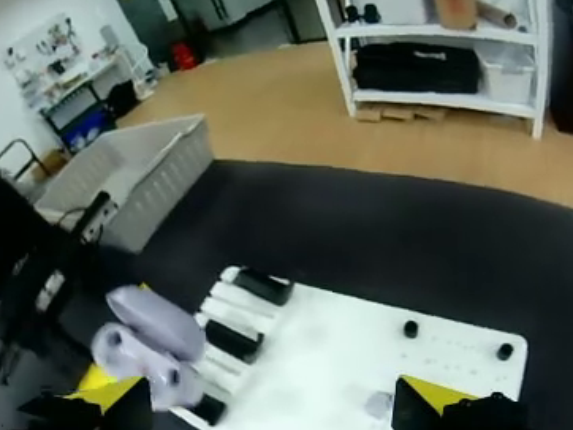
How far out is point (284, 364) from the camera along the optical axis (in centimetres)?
25.4

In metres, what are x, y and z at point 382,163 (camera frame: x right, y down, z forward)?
(0.480, -0.269, 1.642)

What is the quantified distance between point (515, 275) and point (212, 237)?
337 millimetres

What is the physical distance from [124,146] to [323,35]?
11.566 ft

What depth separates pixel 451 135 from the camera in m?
1.66

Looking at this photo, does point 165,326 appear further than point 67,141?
No

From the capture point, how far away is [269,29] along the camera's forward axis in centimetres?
364.0

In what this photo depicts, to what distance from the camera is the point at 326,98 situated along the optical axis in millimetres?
2323

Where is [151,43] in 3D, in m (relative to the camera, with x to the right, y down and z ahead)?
(-1.913, -2.563, 4.132)

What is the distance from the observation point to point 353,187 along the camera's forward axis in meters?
0.40

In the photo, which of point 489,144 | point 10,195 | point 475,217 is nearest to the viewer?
point 10,195

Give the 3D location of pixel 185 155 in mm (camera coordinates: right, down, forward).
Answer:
(-152, -94, 492)

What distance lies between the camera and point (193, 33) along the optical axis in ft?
12.87

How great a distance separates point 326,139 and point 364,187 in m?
1.60

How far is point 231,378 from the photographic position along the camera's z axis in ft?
0.84

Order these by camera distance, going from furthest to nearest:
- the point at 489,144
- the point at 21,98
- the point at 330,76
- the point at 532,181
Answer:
the point at 21,98 → the point at 330,76 → the point at 489,144 → the point at 532,181

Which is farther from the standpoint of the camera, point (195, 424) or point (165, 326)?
point (195, 424)

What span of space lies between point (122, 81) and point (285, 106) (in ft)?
9.93

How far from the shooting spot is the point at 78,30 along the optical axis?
327.0 centimetres

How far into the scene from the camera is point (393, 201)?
360mm

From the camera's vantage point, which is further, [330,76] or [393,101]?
[330,76]

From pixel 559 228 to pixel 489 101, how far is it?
5.438 feet

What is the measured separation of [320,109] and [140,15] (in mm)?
3461
